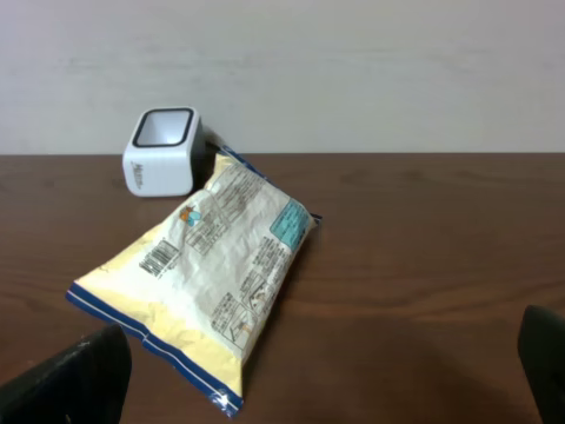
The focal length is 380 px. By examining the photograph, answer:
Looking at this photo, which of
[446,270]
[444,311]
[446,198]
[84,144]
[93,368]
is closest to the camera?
[93,368]

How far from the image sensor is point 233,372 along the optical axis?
25.6 cm

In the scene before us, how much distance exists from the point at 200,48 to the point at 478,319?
0.494 meters

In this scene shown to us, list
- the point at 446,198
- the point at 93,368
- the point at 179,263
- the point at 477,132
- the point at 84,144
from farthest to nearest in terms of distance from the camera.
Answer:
1. the point at 84,144
2. the point at 477,132
3. the point at 446,198
4. the point at 179,263
5. the point at 93,368

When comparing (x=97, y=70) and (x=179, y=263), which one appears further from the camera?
(x=97, y=70)

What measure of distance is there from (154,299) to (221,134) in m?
0.407

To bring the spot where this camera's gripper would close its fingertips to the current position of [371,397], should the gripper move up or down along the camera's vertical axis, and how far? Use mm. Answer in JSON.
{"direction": "down", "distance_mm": 91}

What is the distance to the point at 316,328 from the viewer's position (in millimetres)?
309

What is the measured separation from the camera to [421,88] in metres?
0.534

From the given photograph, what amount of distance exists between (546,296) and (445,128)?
31.8 centimetres

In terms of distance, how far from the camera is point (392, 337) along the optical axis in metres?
0.293

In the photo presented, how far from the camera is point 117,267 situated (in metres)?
0.259

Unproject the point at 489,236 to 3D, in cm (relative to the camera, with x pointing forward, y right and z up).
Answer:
(39.2, 22.2, -2.6)

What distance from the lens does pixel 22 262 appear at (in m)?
0.422

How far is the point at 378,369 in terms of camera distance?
271mm

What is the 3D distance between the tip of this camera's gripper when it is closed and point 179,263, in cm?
19.3

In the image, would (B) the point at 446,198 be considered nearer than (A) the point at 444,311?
No

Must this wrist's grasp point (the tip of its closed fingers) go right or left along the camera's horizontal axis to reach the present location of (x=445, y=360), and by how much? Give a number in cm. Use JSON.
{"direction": "right", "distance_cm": 11.2}

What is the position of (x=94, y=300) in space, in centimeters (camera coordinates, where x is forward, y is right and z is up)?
(25.2, -11.8, -5.6)

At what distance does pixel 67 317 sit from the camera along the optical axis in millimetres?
347

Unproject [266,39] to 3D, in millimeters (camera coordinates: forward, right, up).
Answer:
(533, -21, 240)

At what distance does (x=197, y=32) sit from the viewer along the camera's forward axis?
0.543m

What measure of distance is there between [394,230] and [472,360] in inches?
6.79

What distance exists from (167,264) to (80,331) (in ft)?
0.417

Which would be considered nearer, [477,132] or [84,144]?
[477,132]

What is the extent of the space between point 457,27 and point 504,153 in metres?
0.205

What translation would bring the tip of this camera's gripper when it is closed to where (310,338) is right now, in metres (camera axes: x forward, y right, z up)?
(0.207, 0.015, -0.066)
